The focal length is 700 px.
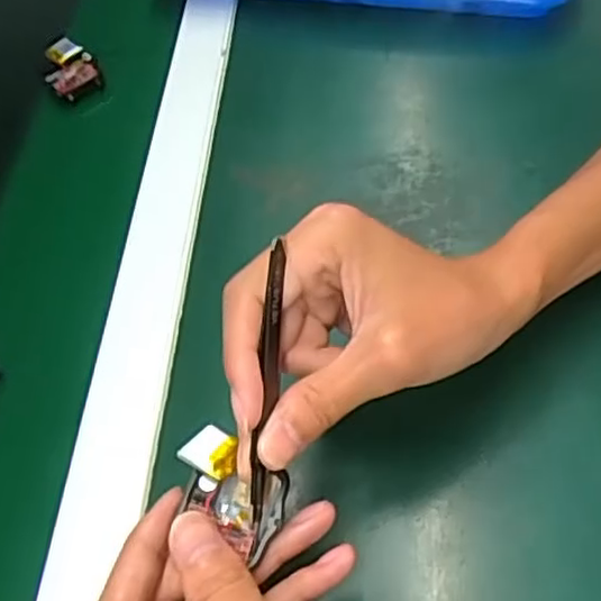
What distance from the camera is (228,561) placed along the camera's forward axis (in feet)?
0.860

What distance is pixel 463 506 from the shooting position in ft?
1.045

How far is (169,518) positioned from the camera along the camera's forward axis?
28.0cm

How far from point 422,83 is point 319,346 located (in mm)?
264

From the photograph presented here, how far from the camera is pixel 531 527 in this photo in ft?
1.012

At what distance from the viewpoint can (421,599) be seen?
30.4 cm

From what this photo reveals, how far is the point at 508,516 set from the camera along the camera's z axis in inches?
12.33

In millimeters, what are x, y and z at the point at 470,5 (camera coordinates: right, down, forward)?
(125, -216, 492)

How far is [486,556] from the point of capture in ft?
1.005

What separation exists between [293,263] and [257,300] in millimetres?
20

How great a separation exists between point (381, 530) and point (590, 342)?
0.143 meters

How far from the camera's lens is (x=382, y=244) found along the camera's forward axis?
0.924 ft

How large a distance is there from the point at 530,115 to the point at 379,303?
0.252 m

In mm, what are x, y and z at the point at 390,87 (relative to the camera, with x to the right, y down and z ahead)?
(66, -151, 488)

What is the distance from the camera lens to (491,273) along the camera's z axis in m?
0.296

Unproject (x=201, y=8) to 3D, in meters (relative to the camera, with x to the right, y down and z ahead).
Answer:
(-0.074, -0.232, 0.567)
